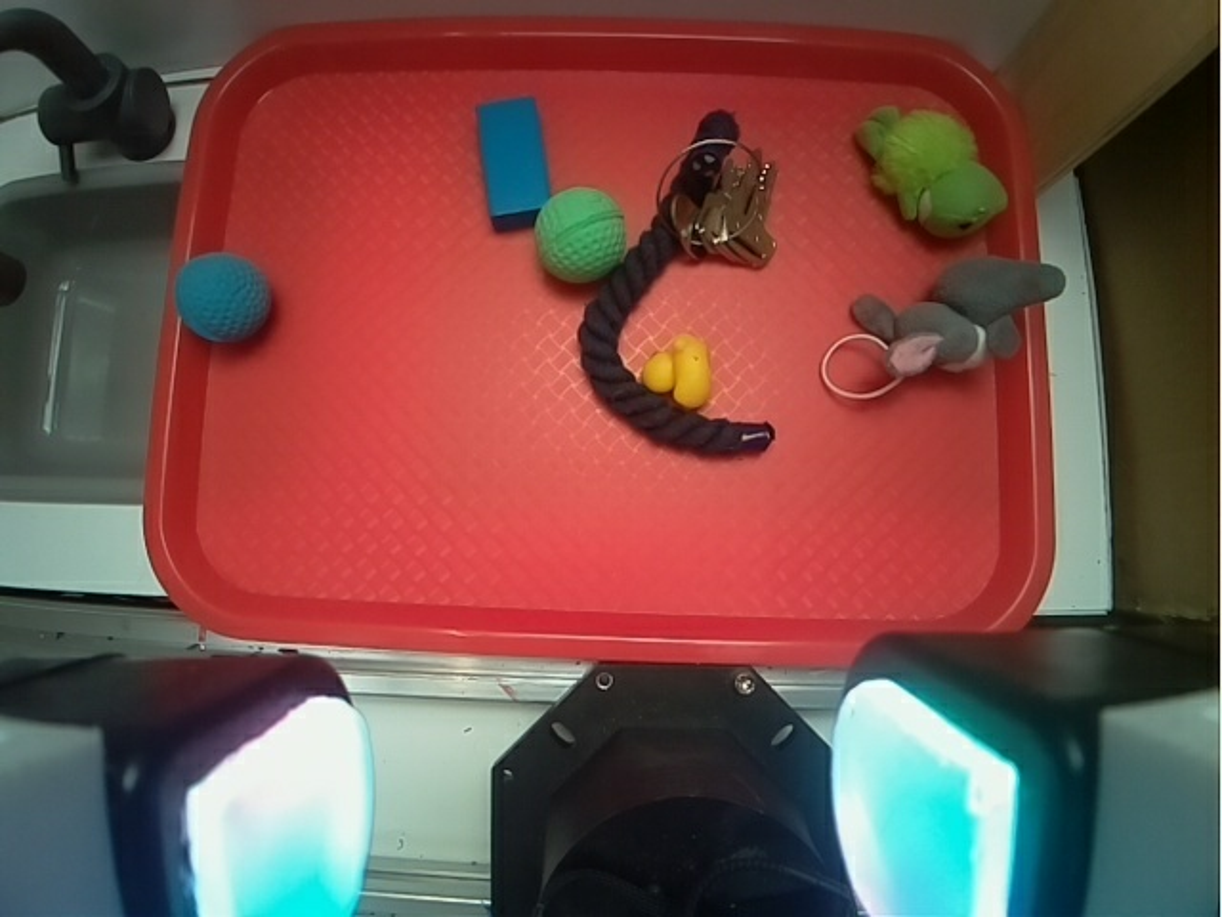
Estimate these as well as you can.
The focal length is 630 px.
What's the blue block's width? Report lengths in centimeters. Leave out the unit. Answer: 3.1
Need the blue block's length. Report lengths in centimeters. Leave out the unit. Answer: 6.4
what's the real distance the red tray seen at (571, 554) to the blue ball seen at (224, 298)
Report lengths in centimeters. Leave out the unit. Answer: 19.7
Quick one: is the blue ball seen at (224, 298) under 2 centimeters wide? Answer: No
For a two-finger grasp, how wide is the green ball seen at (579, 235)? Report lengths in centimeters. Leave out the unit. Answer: 4.1
